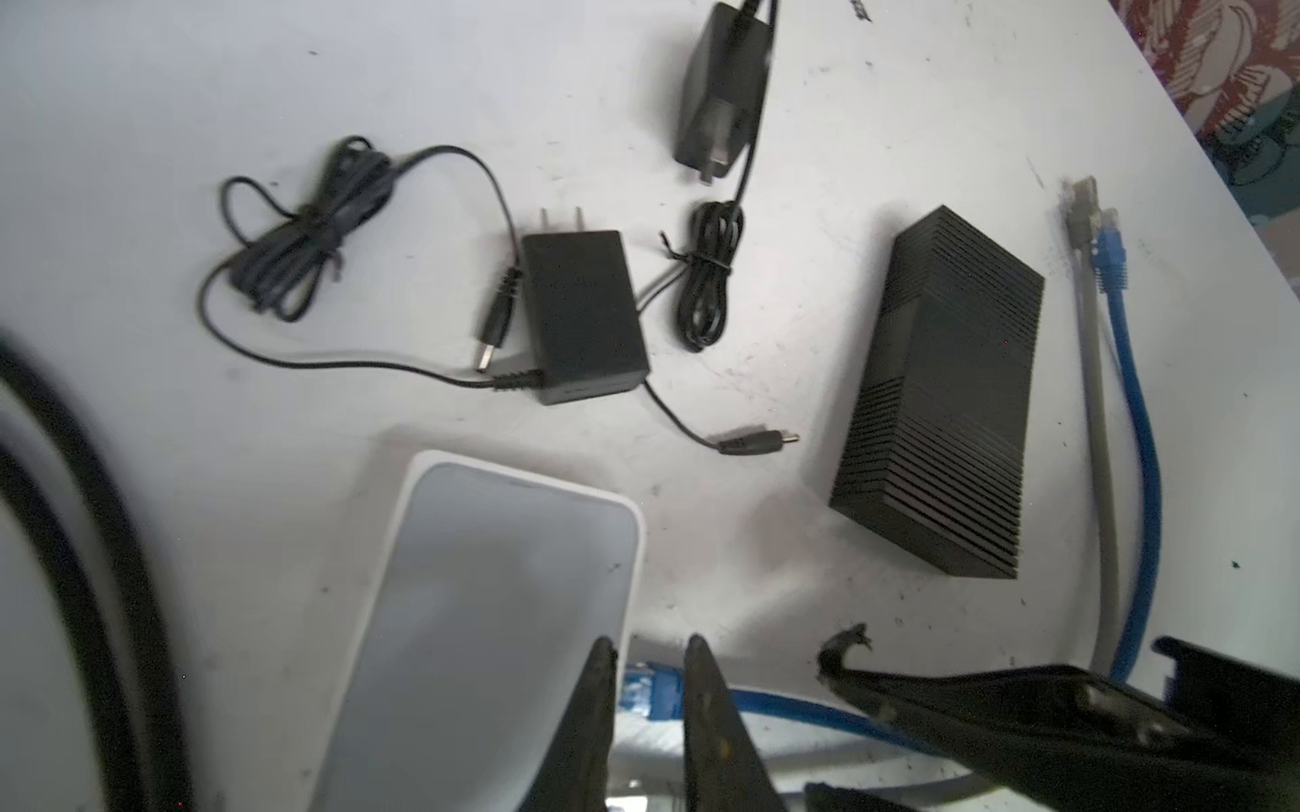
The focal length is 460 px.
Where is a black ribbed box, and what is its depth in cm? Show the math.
Position in the image: (943, 393)
Endpoints: (861, 382), (1029, 398)
Span in the image = sqrt((1029 - 861)^2 + (398 - 382)^2) = 169 px
Physical span ≈ 7.2 cm
Depth = focal length * physical span / span in the image = 460 * 7.2 / 169 = 19.6 cm
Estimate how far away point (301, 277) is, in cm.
13.6
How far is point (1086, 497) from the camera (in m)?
0.233
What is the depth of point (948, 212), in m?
0.209
